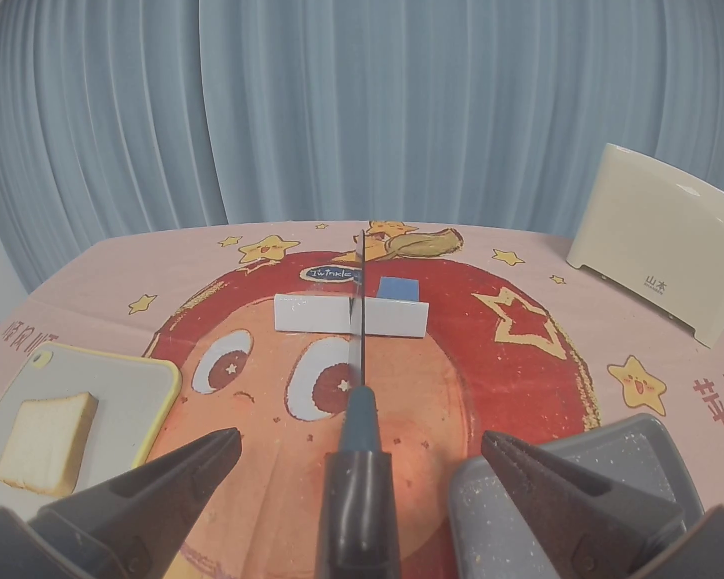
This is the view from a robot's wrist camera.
measured depth of the white holder at pixel column 394, row 316 ... 183 millimeters.
estimated depth of the spot at column 277, row 80 ... 658 millimeters.
depth of the spot at column 487, row 502 ... 90 millimeters.
shallower of the spot at column 409, row 306 and the spot at column 575, row 287 ... The spot at column 409, row 306.
